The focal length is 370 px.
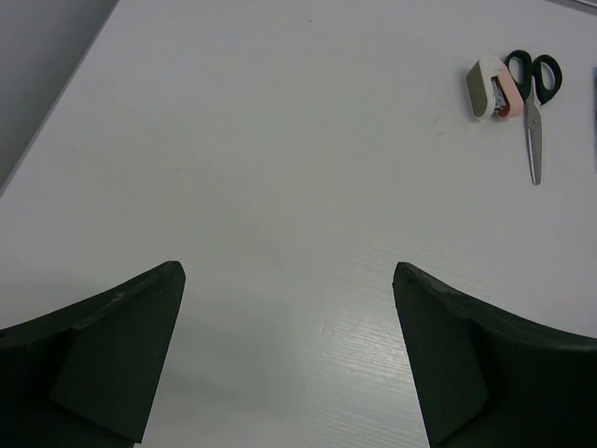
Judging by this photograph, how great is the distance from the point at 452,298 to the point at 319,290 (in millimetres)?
207

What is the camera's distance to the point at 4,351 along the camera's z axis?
6.1 centimetres

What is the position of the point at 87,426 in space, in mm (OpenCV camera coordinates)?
(-50, 46, 84)

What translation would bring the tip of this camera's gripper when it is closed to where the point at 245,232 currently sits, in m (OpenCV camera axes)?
(-0.041, -0.013, 0.162)

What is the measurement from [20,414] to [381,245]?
11.13 inches

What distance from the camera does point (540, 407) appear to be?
0.061 m

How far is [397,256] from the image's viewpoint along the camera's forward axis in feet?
1.044

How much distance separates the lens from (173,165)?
0.325 meters

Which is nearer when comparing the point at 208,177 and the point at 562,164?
the point at 208,177

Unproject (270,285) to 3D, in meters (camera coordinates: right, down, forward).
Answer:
(-0.025, 0.046, 0.300)

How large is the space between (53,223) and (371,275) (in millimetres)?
269

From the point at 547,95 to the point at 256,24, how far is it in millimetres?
318

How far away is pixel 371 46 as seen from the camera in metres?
0.389

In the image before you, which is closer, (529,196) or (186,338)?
(186,338)

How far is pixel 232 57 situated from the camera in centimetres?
36.7

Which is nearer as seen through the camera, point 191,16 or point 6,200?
point 6,200

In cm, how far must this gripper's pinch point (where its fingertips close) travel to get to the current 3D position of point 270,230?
16.7

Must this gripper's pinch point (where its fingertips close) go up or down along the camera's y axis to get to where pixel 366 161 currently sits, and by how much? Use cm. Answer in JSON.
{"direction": "up", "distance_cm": 8.0}

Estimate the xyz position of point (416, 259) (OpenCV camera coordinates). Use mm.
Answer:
(101, 26, 319)

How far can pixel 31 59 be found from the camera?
1.308ft

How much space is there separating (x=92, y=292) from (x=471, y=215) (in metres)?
0.333

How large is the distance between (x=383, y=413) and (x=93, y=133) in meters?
0.343

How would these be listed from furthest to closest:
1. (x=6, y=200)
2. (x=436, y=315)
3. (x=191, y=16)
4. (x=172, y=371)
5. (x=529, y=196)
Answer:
(x=191, y=16), (x=529, y=196), (x=6, y=200), (x=172, y=371), (x=436, y=315)

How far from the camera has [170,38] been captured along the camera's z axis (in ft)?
1.206

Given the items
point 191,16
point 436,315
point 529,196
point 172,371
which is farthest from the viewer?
point 191,16

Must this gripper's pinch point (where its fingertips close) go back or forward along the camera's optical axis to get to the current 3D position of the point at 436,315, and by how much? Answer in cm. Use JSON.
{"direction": "back", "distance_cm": 4.7}

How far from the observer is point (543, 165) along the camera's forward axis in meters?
0.363
